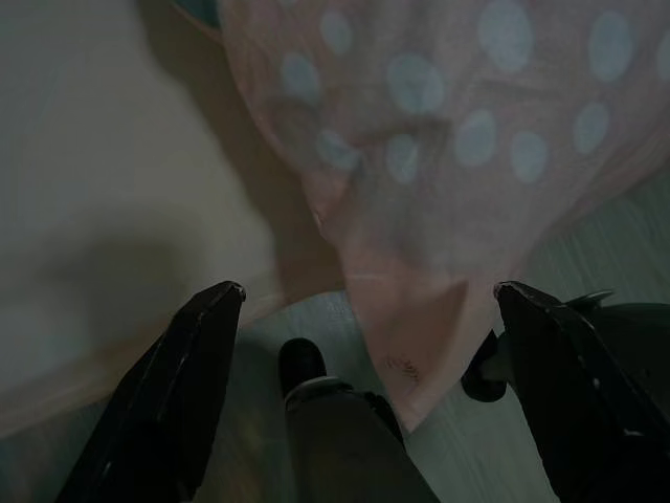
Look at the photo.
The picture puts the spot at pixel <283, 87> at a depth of 4.7 in.
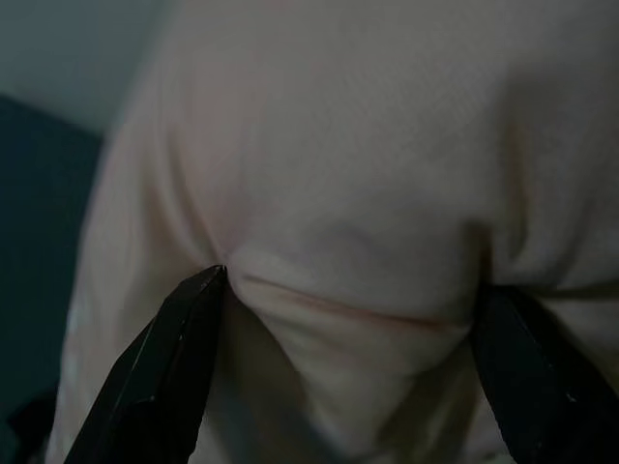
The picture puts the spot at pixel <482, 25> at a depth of 2.4 in.
